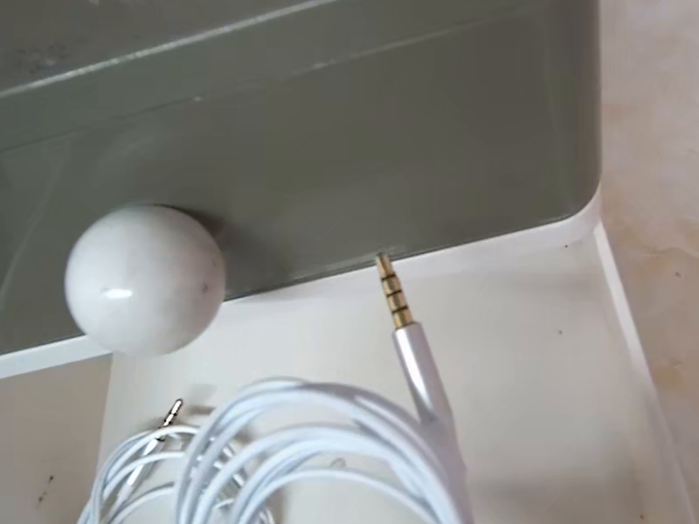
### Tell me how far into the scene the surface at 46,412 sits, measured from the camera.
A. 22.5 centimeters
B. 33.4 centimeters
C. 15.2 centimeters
A. 22.5 centimeters

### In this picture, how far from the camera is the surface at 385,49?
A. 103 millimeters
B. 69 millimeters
A. 103 millimeters

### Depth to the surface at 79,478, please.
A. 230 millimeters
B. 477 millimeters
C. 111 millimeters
A. 230 millimeters

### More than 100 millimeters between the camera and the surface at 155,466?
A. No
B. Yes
B. Yes

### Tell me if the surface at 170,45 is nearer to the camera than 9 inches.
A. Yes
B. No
A. Yes

